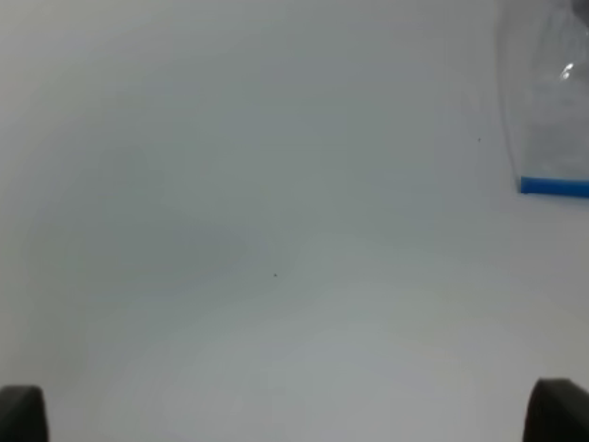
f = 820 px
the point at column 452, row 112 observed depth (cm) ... 46
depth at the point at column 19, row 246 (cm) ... 39
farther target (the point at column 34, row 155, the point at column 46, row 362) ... point at column 34, row 155
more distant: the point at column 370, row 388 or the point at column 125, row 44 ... point at column 125, row 44
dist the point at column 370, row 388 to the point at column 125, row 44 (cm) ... 26
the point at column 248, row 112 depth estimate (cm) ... 45
